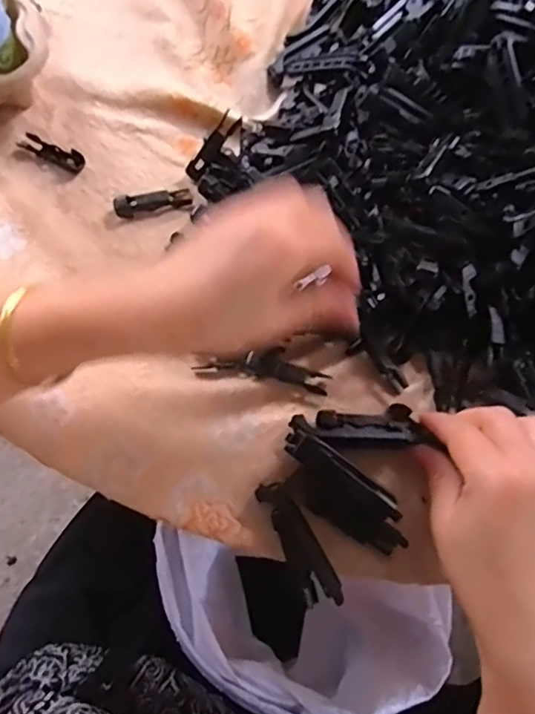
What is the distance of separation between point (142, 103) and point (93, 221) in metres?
0.12

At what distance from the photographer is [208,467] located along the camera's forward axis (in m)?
0.34

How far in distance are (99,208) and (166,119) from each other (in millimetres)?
101

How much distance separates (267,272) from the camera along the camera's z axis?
0.888 ft

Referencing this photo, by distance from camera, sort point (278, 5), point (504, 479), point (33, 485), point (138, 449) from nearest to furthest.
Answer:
1. point (504, 479)
2. point (138, 449)
3. point (278, 5)
4. point (33, 485)

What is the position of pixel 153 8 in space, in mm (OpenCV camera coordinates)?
(-101, -307, 494)

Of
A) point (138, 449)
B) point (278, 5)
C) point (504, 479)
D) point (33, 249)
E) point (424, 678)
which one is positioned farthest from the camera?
point (424, 678)

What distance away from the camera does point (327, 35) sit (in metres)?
0.47

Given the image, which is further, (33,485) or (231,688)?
(33,485)

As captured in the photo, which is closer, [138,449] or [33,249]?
[138,449]

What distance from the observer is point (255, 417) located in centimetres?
35.1

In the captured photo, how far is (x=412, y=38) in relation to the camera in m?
0.42

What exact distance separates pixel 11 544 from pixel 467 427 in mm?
1004

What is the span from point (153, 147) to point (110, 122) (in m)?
0.04

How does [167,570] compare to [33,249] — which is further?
[167,570]

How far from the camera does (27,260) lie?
39.8 centimetres

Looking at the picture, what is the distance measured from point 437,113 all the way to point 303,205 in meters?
0.19

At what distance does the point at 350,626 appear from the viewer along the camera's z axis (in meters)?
0.64

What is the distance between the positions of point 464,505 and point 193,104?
14.15 inches

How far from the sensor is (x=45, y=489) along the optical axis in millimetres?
1087

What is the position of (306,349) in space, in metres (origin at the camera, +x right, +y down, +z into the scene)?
(0.026, -0.005, 0.363)

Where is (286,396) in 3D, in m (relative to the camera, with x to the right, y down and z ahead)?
(0.012, 0.026, 0.355)

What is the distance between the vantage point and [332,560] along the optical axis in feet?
1.03
